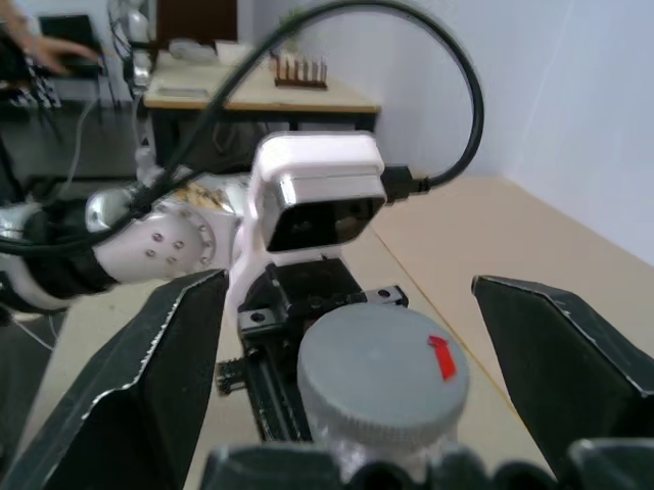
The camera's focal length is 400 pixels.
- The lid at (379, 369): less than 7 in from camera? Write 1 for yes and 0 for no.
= 1
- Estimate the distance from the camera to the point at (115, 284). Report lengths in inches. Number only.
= 9.9
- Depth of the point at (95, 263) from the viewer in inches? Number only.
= 9.3
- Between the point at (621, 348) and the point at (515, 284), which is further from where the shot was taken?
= point at (515, 284)
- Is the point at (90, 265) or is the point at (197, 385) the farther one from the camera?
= point at (90, 265)
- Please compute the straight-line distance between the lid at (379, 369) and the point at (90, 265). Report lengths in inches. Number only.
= 8.0
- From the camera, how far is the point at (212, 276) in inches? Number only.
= 3.7
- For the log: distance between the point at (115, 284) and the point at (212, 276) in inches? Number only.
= 7.5
